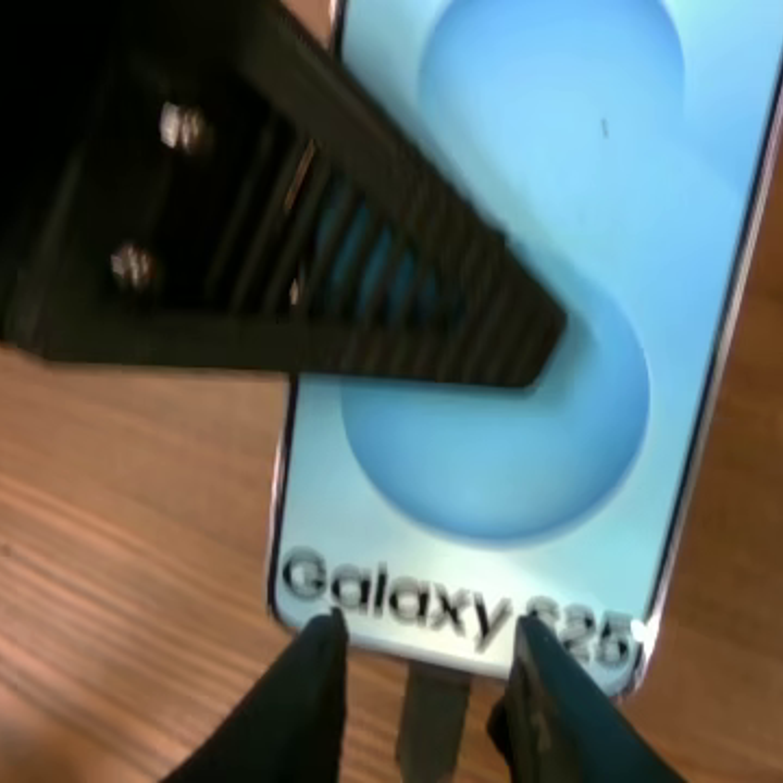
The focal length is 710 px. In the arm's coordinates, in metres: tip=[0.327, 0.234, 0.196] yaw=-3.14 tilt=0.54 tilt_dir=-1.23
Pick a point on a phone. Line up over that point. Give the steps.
Phone: at (481, 503)
Going straight down, the gripper lands at: (462, 599)
Gap right in the image: about 0.004 m
Gap up in the image: about 0.017 m
Image right, in the arm's axes = (cos(yaw), sin(yaw)) = (cos(-3.14), sin(-3.14)) = (-1.000, -0.002)
Image up, in the arm's axes = (-sin(yaw), cos(yaw)) = (0.002, -1.000)
Move = gap right * image right + gap up * image up = 0.004 * (-1.000, -0.002) + 0.017 * (0.002, -1.000) = (-0.004, -0.017) m
Goal = tip + move = (0.327, 0.234) + (-0.004, -0.017) = (0.323, 0.217) m
Length of the move = sqrt((-0.004)^2 + (-0.017)^2) = 0.017 m
Lined up before the move (within 0.02 m)? 0.017 < 0.02, so yes
